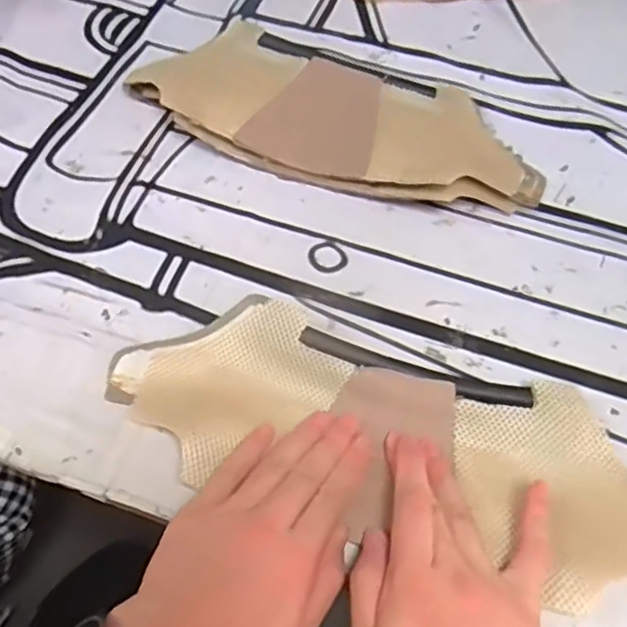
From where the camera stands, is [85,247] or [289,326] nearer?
[289,326]

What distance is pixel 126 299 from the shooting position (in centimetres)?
47.7

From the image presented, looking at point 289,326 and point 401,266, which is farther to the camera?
point 401,266

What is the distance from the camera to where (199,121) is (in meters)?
0.53

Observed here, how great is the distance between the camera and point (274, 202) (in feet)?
1.76

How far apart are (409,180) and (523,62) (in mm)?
230

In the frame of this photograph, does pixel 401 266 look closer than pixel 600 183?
Yes

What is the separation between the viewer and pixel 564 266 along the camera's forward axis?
1.688 ft

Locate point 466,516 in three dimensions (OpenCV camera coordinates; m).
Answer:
(0.089, 0.118, 0.385)

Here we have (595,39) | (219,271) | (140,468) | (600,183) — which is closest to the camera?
(140,468)

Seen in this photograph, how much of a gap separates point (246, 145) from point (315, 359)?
0.661 ft

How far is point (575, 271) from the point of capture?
0.51 m

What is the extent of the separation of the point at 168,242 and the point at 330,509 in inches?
9.61

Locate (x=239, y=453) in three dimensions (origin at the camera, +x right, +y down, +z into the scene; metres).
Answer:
(-0.045, 0.086, 0.403)

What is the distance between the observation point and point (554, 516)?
0.40 meters

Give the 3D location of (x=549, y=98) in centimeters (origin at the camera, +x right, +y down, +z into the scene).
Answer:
(21.8, -19.9, 60.7)

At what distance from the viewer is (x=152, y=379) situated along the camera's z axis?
435 mm

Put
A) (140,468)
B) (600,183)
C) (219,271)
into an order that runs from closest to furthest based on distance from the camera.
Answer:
1. (140,468)
2. (219,271)
3. (600,183)

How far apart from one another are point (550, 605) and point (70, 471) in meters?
0.29

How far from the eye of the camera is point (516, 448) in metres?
0.42

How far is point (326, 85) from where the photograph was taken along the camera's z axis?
561 millimetres

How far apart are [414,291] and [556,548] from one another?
19.8 cm

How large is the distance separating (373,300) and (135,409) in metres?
0.19
